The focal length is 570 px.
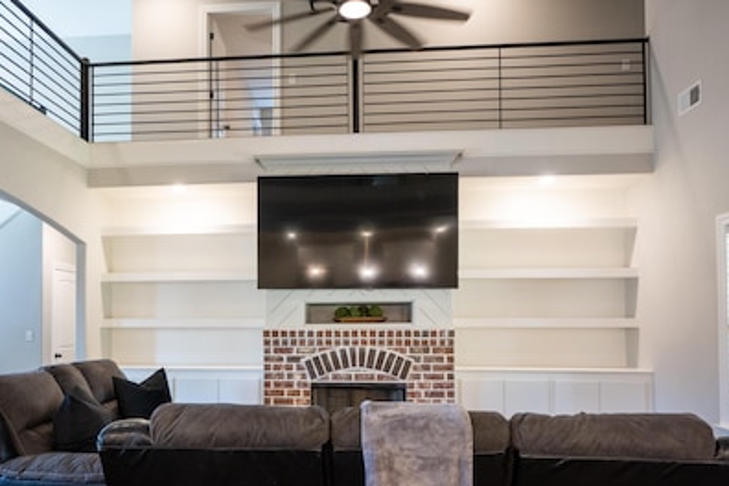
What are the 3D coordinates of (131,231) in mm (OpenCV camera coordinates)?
(-2579, -122, 6052)

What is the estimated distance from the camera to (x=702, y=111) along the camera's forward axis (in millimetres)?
4835

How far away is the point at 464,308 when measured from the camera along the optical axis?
6.38m

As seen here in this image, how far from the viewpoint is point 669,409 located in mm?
5213

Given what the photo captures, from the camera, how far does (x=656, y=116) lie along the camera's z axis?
569cm

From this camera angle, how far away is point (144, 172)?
5.65 meters

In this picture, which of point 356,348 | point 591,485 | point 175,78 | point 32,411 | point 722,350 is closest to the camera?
point 591,485

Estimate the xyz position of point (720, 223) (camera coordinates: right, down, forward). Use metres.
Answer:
(2.55, -0.11, 4.45)

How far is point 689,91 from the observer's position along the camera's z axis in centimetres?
504

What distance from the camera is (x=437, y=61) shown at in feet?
21.9

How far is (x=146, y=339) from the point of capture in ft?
20.4

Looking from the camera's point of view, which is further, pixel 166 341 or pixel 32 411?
pixel 166 341

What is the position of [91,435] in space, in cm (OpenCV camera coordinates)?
(-165, 116, 315)

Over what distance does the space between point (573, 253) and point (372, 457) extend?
16.8ft

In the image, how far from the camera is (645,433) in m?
1.97

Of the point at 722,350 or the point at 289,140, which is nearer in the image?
the point at 722,350

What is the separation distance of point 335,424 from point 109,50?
9123 millimetres

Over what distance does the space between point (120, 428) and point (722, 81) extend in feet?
15.4

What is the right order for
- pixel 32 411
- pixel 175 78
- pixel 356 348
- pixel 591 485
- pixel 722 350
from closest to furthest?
pixel 591 485 < pixel 32 411 < pixel 722 350 < pixel 356 348 < pixel 175 78

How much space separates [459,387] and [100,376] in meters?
3.43

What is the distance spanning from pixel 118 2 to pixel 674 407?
26.3 ft

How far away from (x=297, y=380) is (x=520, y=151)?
121 inches
